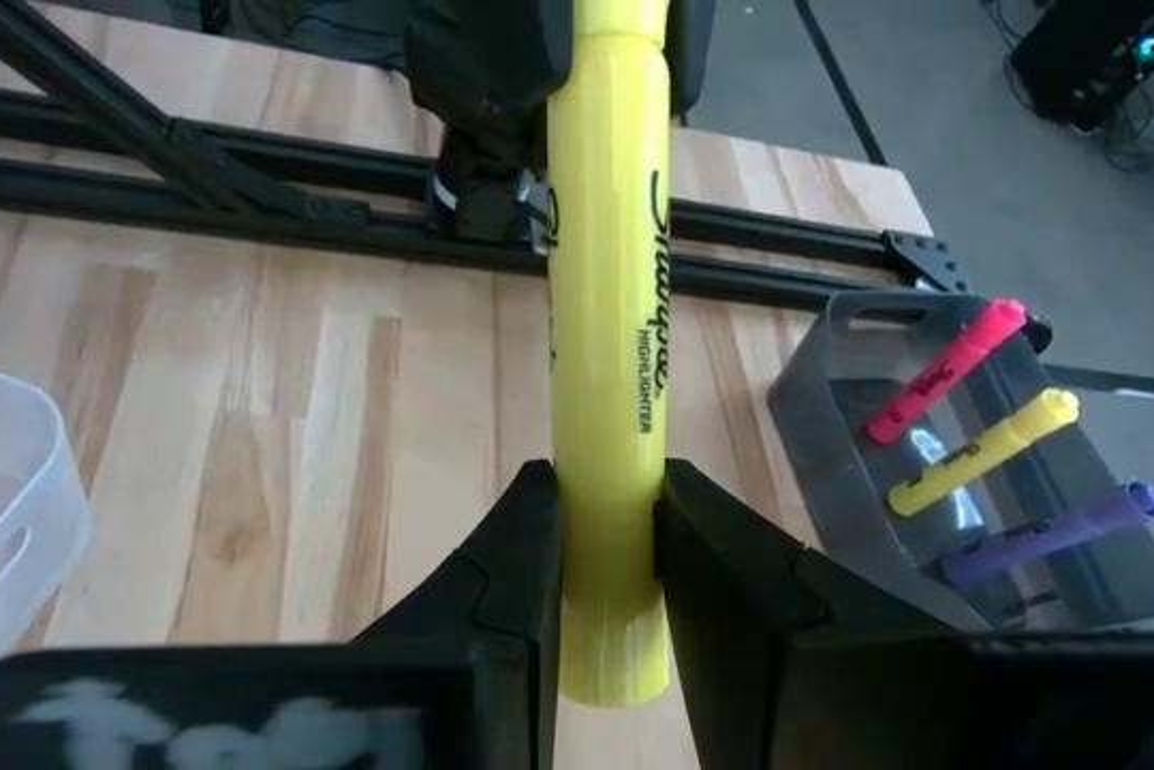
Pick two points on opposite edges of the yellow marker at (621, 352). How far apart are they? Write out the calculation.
Actual size ≈ 1.6 cm
Endpoints: (554, 352), (667, 352)
Size in the image = 667 - 554 = 113 px
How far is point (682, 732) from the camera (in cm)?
31.7
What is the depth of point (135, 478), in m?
0.32
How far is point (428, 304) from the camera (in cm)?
41.3
